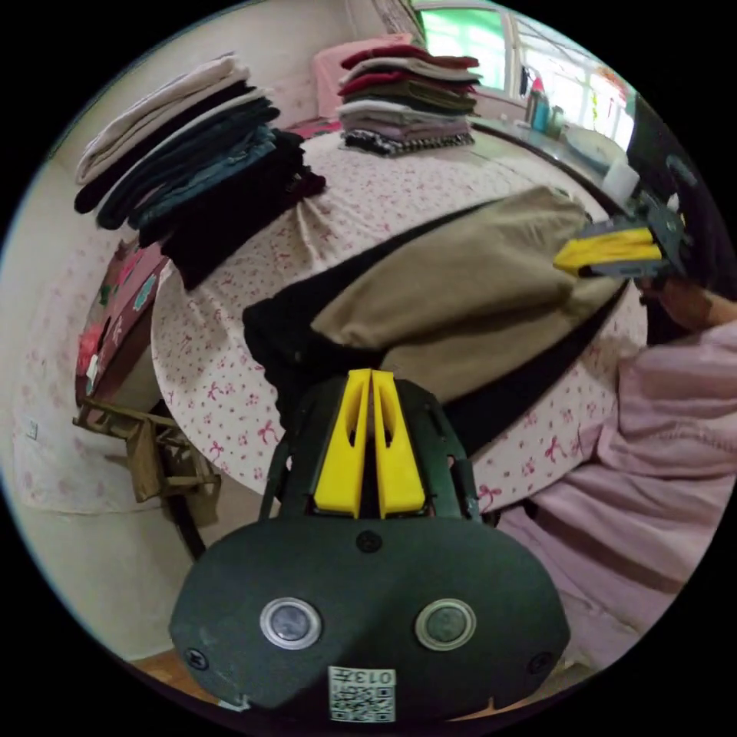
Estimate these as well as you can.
Between point (552, 454) and point (220, 282), which is at greater depth? Reply in plain English. -> Point (220, 282) is more distant.
Of point (501, 282) and point (487, 207), which sits deeper in the scene? Reply in plain English. -> That would be point (487, 207).
Which one's nearer, point (290, 402) or point (306, 204)? Reply in plain English. -> It looks like point (290, 402) is nearer.
What's the camera's distance to point (309, 209)? No need to be exact. Reply in plain English. -> 18in.
I'd like to know the distance between point (309, 209) and point (220, 282). No need to be exact. Reply in plain English. -> I get 12in.
In the actual world, point (501, 282) is how far from point (306, 204)? No need to be exact. Reply in plain English. -> I get 22in.
